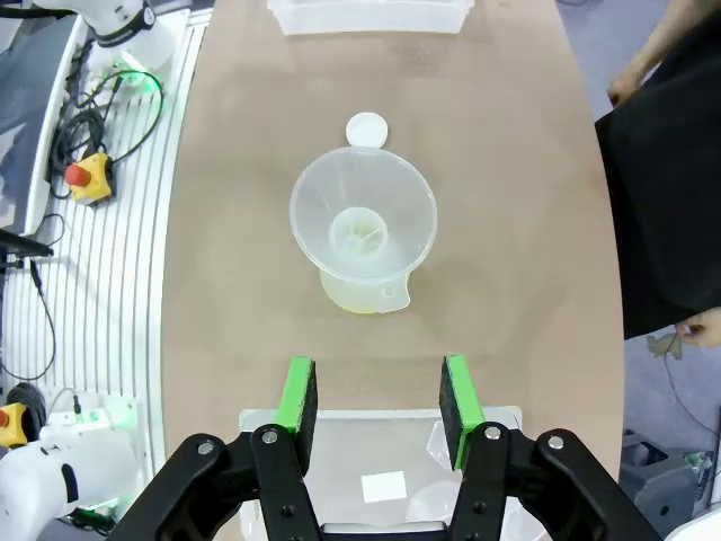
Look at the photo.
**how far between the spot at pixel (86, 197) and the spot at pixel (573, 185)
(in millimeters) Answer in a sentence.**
Going straight from the spot at pixel (86, 197) to the spot at pixel (573, 185) covers 801 mm.

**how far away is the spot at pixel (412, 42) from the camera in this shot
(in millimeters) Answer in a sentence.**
The depth of the spot at pixel (412, 42) is 533 mm.

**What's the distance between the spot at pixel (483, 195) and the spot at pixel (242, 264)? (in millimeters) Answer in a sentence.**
Measured point to point, the spot at pixel (483, 195) and the spot at pixel (242, 264) are 312 mm apart.

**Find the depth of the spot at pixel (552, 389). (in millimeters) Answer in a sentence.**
By my estimate, the spot at pixel (552, 389) is 450 mm from the camera.

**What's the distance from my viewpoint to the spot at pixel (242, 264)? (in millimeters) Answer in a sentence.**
The spot at pixel (242, 264) is at a depth of 488 mm.

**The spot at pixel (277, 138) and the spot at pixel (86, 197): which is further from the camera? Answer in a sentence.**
Given the spot at pixel (277, 138) and the spot at pixel (86, 197), the farther one from the lens is the spot at pixel (86, 197).

